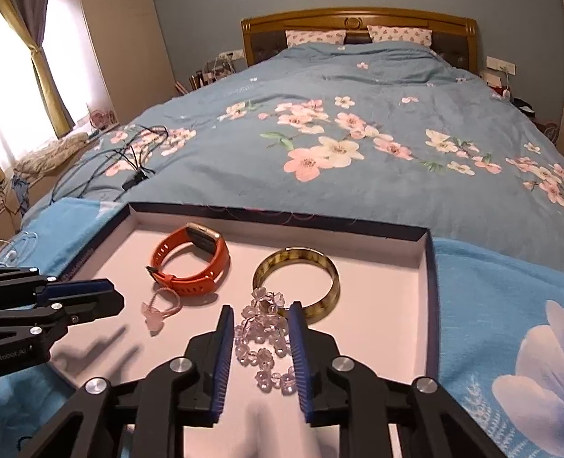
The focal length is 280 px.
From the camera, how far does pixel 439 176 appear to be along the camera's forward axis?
42.9 cm

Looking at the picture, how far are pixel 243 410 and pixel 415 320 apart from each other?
0.12 m

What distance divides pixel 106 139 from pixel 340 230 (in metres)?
1.10

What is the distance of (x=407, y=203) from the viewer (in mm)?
365

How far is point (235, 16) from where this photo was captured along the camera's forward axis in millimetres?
1855

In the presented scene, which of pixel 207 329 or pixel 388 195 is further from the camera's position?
pixel 388 195

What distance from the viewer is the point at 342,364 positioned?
75mm

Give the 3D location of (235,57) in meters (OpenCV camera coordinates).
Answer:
(-0.379, -1.535, 2.128)

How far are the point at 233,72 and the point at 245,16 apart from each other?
55.2 centimetres

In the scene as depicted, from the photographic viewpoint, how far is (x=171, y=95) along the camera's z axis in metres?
2.50

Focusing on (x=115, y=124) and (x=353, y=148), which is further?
(x=115, y=124)

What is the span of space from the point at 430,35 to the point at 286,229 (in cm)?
196.7

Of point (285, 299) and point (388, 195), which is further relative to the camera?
point (388, 195)

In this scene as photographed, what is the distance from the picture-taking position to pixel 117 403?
0.06 meters

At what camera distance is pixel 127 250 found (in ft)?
0.85

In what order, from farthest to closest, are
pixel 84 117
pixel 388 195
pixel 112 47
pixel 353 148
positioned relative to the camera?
pixel 84 117 > pixel 112 47 > pixel 353 148 > pixel 388 195

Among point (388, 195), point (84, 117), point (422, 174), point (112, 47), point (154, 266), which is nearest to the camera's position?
point (154, 266)

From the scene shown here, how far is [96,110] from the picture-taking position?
6.607 ft

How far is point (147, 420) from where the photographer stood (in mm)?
47

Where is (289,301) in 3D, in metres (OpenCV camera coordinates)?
(0.005, 0.050, 0.191)

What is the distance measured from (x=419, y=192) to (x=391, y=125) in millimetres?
360

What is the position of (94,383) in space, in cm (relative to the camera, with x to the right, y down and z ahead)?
(-5.1, 4.2, 5.5)

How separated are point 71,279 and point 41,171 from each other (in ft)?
6.69
